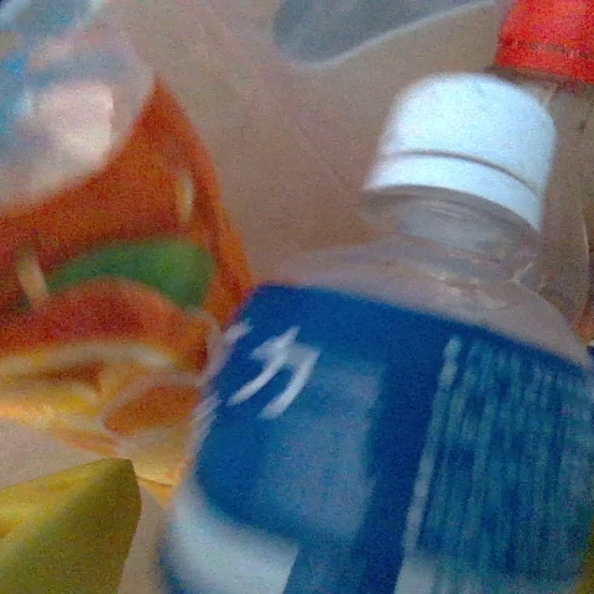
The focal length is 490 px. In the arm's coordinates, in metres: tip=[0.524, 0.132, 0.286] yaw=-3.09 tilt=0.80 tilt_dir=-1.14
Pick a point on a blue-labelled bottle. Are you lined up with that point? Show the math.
Blue-labelled bottle: pixel (402, 442)
Where the gripper would land if it went straight down: (339, 481)
Gap right in the image ~ 0.020 m
Gap up in the image ~ 0.007 m
Image right, in the arm's axes = (cos(yaw), sin(yaw)) = (cos(-3.09), sin(-3.09)) = (-0.999, -0.052)
Image up, in the arm's axes = (-sin(yaw), cos(yaw)) = (0.052, -0.999)
Move = gap right * image right + gap up * image up = 0.020 * (-0.999, -0.052) + 0.007 * (0.052, -0.999) = (-0.020, -0.008) m
Target = tip + move = (0.524, 0.132) + (-0.020, -0.008) = (0.504, 0.124) m
Length of the move = sqrt((-0.020)**2 + (-0.008)**2) = 0.022 m
Lined up (within 0.02 m)? 0.022 >= 0.02, so no
